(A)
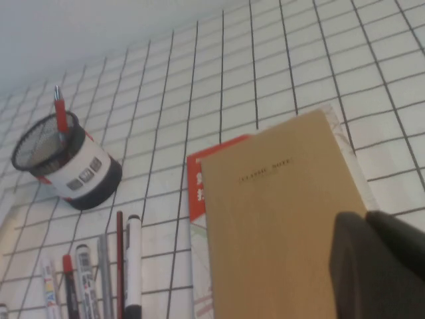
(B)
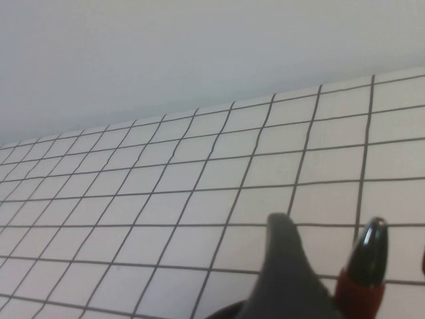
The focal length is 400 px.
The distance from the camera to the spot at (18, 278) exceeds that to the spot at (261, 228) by 78 mm.
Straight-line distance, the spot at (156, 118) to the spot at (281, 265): 440 mm.
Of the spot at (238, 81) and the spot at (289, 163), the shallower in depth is the spot at (289, 163).
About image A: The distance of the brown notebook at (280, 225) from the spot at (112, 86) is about 442 mm.
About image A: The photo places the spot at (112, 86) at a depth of 681 mm.
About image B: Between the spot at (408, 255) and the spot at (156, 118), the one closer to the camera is the spot at (408, 255).
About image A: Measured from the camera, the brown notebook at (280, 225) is 348 mm away.
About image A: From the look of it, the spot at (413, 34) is 458 mm from the camera.
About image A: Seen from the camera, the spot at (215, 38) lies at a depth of 635 mm.
